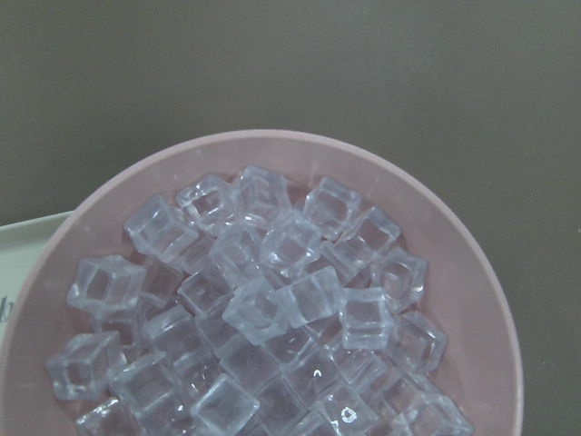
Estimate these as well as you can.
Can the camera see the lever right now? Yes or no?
no
What's the depth to the point at 214,170? (Unit: cm) Round it.
20 centimeters.
Say the depth of the point at 196,172. (Unit: cm) Round it.
Roughly 19 centimeters.
